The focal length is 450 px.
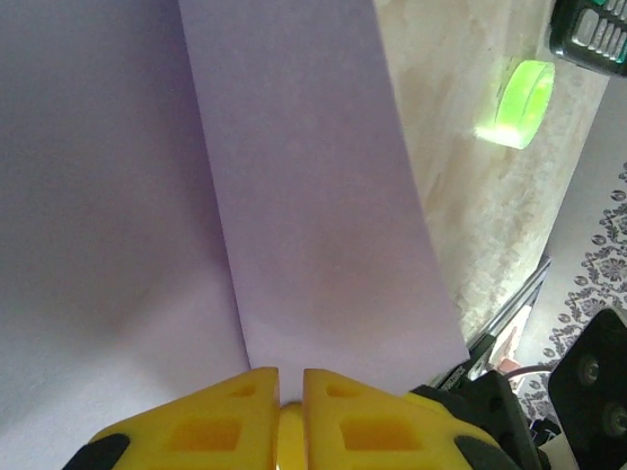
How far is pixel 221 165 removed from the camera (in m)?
0.100

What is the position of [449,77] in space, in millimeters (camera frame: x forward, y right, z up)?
(177, 54, 63)

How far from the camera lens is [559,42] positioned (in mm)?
246

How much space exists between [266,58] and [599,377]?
13.4cm

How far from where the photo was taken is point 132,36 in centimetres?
7.5

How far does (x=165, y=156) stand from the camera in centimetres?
8.9

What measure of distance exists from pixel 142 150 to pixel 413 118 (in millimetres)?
111

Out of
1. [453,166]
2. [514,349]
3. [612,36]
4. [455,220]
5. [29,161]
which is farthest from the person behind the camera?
[514,349]

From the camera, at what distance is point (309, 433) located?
6.9 cm

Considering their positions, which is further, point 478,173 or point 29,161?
point 478,173

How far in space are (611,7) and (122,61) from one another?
293 millimetres

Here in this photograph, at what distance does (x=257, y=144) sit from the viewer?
100 millimetres

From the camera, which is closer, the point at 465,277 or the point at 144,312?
the point at 144,312

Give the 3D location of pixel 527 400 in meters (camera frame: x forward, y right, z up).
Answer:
(0.680, 0.318, -0.247)

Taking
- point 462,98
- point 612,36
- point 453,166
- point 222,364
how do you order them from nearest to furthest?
point 222,364, point 462,98, point 453,166, point 612,36

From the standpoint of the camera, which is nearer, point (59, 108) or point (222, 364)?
point (59, 108)

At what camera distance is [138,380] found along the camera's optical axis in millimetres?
107

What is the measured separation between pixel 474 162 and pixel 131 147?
19.5cm

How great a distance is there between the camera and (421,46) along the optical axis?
0.497 ft

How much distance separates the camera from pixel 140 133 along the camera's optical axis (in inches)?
3.27

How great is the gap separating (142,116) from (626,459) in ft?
0.493

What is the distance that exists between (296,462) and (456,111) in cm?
15.2

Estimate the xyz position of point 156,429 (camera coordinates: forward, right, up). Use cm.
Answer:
(6.5, -2.3, -2.9)
